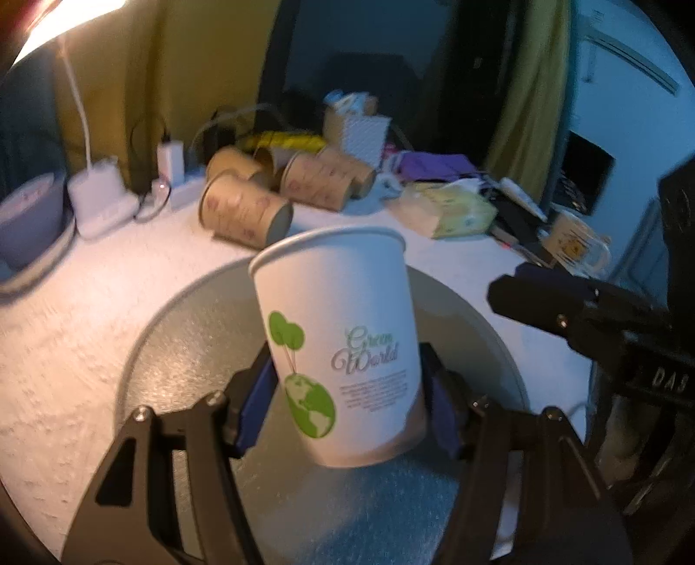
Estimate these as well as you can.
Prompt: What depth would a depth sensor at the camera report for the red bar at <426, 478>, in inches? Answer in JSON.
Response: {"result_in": null}

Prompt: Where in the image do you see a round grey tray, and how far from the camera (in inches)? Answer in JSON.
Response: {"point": [182, 347], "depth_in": 6}

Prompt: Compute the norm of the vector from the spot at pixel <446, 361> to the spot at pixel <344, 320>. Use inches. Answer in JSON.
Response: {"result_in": 6}

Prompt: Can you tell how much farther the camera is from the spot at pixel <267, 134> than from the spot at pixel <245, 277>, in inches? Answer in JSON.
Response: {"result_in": 7}

